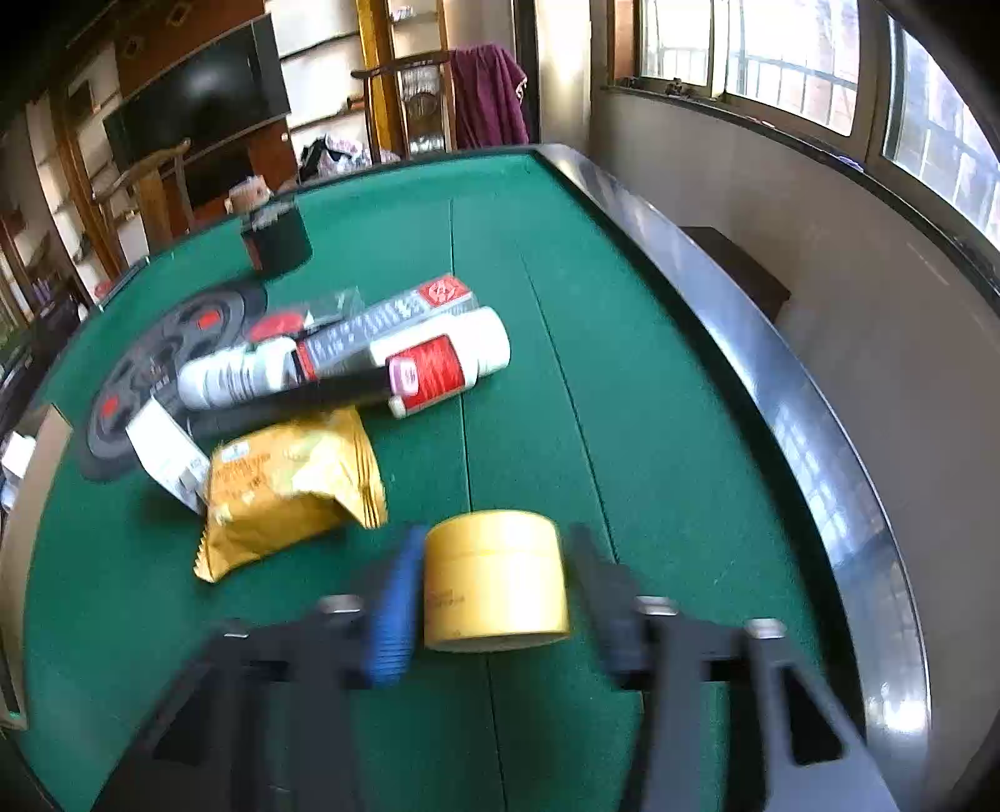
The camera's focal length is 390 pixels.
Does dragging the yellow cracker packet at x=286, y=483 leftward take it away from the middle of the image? Yes
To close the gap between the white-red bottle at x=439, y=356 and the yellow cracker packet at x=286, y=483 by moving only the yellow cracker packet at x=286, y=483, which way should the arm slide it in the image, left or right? Right
